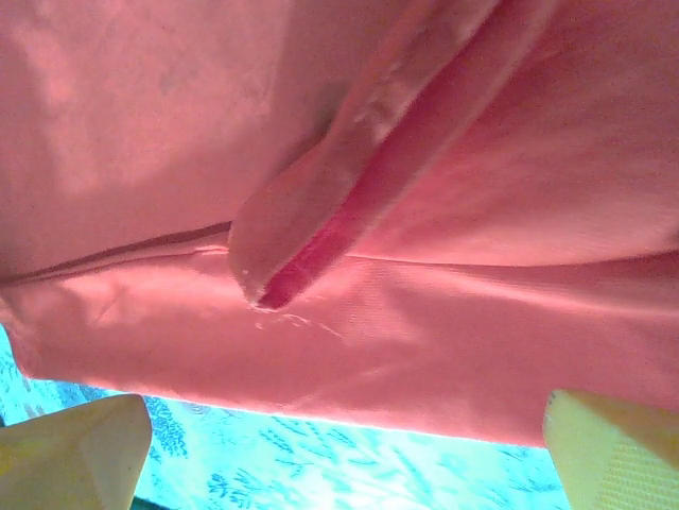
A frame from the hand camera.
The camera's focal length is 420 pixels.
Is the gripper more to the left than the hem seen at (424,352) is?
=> yes
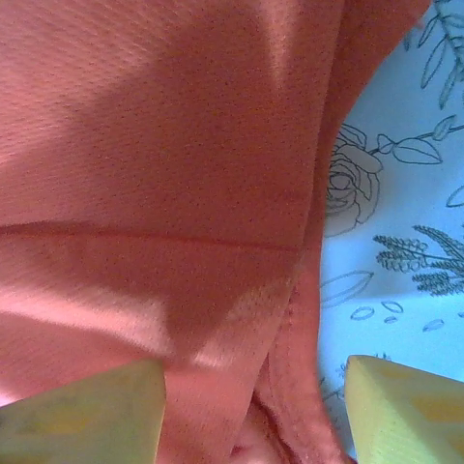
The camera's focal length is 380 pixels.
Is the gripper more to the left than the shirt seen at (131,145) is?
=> no
